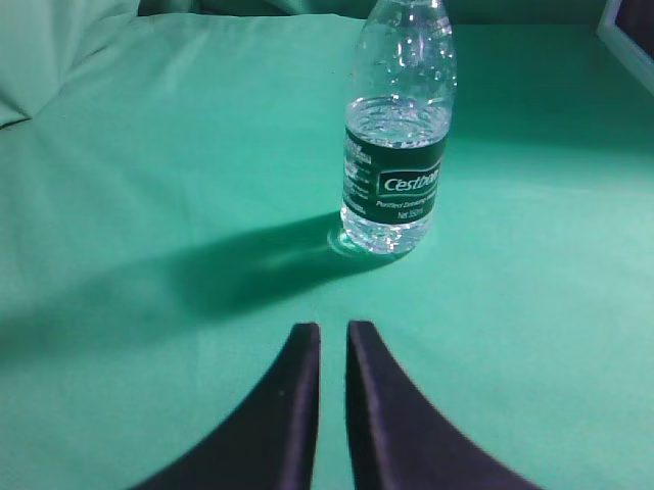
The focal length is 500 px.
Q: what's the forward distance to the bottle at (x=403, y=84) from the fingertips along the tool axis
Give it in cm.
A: Approximately 16.1 centimeters
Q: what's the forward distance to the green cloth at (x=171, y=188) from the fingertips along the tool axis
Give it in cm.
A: Approximately 27.0 centimeters
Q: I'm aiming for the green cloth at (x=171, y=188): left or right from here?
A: Left
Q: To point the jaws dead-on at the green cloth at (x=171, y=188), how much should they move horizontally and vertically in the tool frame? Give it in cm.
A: 12.4 centimeters left, then 3.7 centimeters down
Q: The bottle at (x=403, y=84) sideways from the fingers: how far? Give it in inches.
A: 1.4 inches right
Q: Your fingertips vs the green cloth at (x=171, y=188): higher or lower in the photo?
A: Lower
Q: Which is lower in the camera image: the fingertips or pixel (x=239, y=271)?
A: The fingertips
